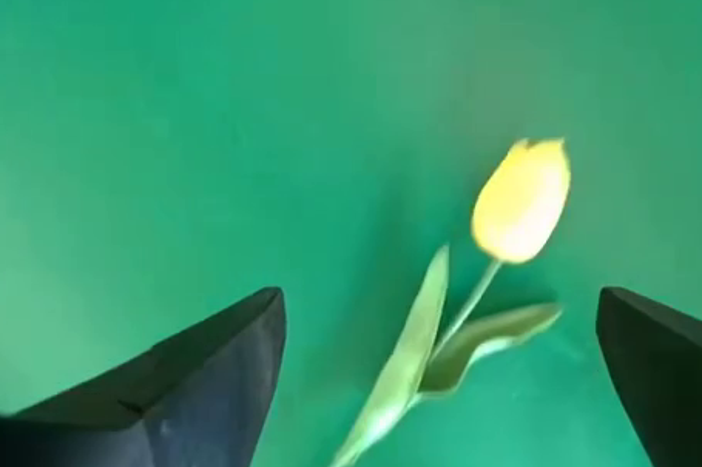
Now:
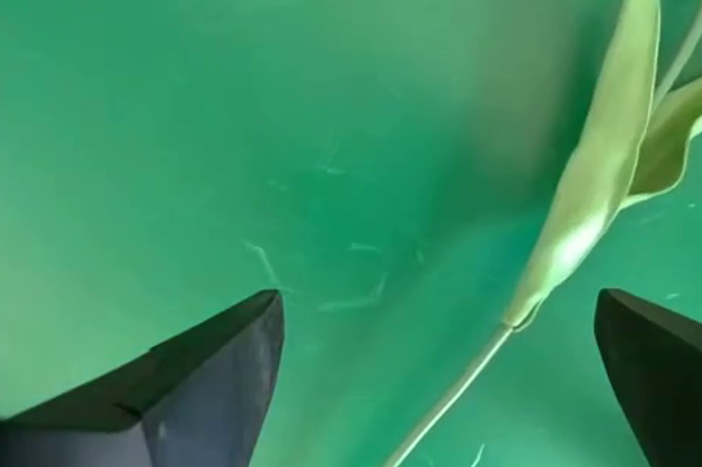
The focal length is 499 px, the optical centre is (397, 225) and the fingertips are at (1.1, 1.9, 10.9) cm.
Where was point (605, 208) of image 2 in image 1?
[403, 399]
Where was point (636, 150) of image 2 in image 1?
[422, 366]
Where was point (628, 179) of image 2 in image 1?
[417, 382]
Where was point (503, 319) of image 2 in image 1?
[331, 463]
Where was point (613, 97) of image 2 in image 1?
[412, 333]
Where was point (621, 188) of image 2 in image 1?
[412, 387]
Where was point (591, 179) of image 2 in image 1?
[396, 379]
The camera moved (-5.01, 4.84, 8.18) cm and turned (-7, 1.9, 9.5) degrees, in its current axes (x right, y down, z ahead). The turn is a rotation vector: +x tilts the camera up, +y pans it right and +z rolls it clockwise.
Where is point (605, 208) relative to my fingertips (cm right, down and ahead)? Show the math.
Match in image 1: (403, 399)
Lens distortion: small
Corrected for the turn = (403, 399) rotated by (7, -1.9, -9.5) degrees = (409, 331)
Disparity in x = 409 − 605 = -196 px
Pixels from centre = 409 − 397 = 12 px
Depth = (focal length × move right − pixels from centre × move ahead) / disparity = (499 × (-5.01) − 12 × 8.18) / (-196) = (-2499.99 − 98.16) / (-196) = -2598.15 / (-196) = 13.3 cm
Right of the camera = (x − centre x) × depth / focal length = (605 − 397) × 13.3 / 499 = 5.5 cm
Down from the camera = (y − centre y) × depth / focal length = (208 − 225) × 13.3 / 499 = -0.5 cm
Offset = (right, down, depth) − fingertips = (5.5, -0.5, 13.3) − (1.1, 1.9, 10.9) = (4.4, -2.4, 2.4) cm
Between the fingers? no
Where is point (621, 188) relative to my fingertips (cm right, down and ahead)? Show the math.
Match in image 1: (412, 387)
Lens distortion: small
Corrected for the turn = (412, 387) rotated by (7, -1.9, -9.5) degrees = (416, 319)
Disparity in x = 416 − 621 = -205 px
Pixels from centre = 416 − 397 = 19 px
Depth = (focal length × move right − pixels from centre × move ahead) / disparity = (499 × (-5.01) − 19 × 8.18) / (-205) = (-2499.99 − 155.42) / (-205) = -2655.41 / (-205) = 13.0 cm
Right of the camera = (x − centre x) × depth / focal length = (621 − 397) × 13.0 / 499 = 5.8 cm
Down from the camera = (y − centre y) × depth / focal length = (188 − 225) × 13.0 / 499 = -1.0 cm
Offset = (right, down, depth) − fingertips = (5.8, -1.0, 13.0) − (1.1, 1.9, 10.9) = (4.7, -2.9, 2.1) cm
Between the fingers? no
